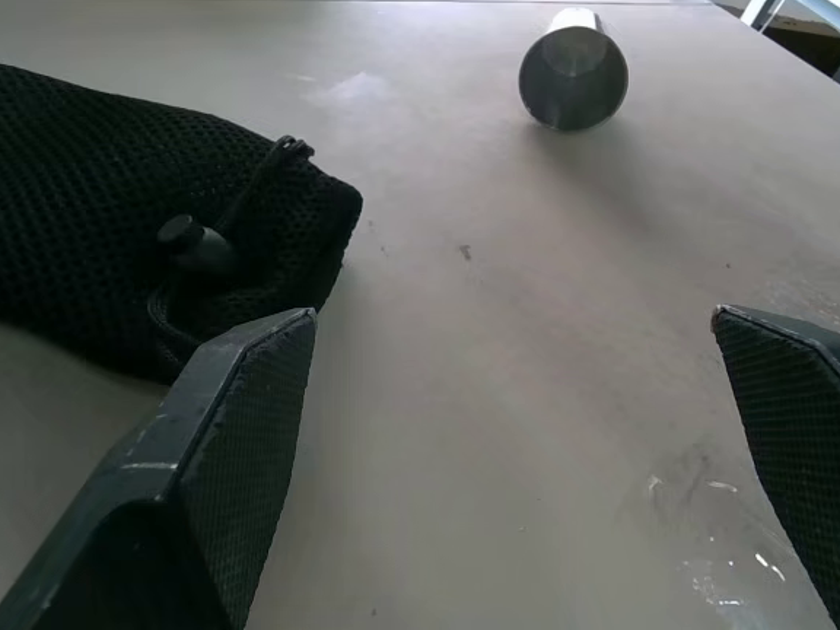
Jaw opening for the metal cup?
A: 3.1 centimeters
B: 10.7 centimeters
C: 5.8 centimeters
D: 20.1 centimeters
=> C
